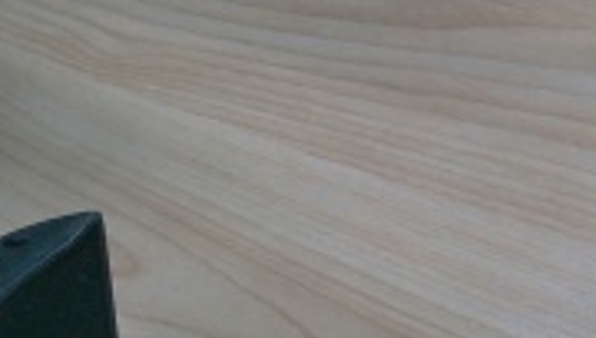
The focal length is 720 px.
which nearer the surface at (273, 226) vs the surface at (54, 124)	The surface at (273, 226)
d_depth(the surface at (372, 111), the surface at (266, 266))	1.0 inches
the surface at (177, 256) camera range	4.8 inches
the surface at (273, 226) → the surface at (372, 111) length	1.4 inches
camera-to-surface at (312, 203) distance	5.0 inches
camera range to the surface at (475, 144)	5.4 inches
